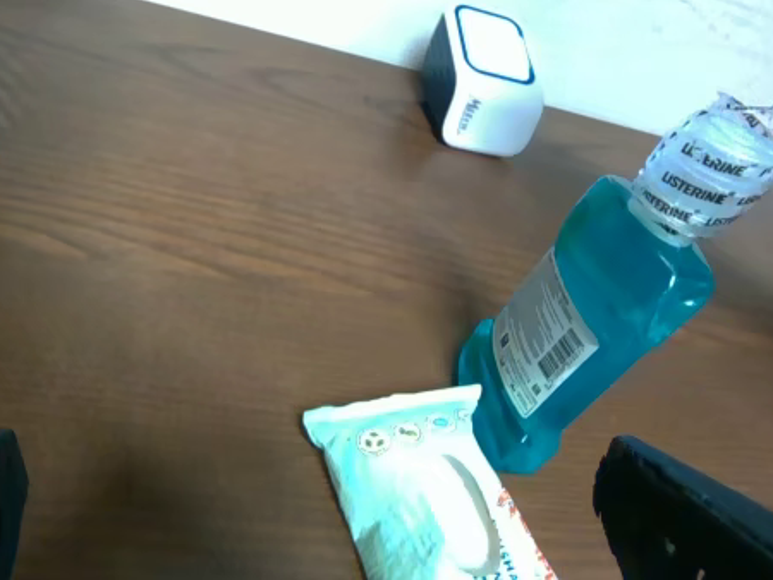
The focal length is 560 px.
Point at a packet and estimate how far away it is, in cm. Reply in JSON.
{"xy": [437, 527], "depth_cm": 20.4}
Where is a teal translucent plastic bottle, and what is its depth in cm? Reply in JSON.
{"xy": [617, 287], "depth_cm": 21.0}
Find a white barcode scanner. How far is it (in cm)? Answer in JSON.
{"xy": [483, 93], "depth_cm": 45.8}
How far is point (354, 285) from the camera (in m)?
0.331
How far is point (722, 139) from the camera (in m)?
0.184
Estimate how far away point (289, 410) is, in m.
0.259
